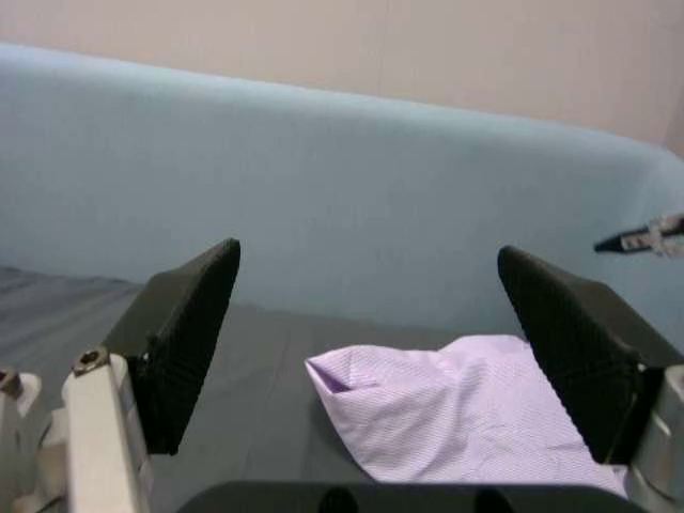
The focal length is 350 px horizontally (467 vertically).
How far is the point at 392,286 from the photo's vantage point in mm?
769

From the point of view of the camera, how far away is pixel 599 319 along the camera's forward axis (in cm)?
8.7

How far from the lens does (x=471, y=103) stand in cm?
82.3

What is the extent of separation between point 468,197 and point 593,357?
691mm

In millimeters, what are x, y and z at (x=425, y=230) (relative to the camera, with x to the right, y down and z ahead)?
(188, -46, 746)

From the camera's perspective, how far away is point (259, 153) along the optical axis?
723mm

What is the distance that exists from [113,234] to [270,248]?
1.144 ft

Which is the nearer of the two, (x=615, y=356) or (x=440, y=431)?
(x=615, y=356)

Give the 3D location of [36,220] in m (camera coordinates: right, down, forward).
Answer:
(-0.662, -0.063, 0.751)

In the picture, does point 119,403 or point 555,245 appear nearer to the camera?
point 119,403

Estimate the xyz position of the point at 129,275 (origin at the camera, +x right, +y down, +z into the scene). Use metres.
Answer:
(-0.471, 0.027, 0.774)

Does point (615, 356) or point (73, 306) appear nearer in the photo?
point (615, 356)

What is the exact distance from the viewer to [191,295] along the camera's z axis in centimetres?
9.7

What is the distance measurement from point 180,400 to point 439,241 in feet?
2.34

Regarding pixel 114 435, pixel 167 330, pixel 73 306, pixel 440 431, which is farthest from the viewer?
pixel 73 306

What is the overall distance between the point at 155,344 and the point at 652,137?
113.7cm

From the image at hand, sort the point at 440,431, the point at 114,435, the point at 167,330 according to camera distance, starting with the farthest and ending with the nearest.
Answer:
the point at 440,431 > the point at 167,330 > the point at 114,435

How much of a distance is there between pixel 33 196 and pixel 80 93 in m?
0.20

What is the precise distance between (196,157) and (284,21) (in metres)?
0.31

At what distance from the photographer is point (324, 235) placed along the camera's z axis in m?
0.75

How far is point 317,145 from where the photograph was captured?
719 millimetres

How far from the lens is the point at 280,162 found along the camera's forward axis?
72.6 centimetres

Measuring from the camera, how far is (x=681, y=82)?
0.81 metres
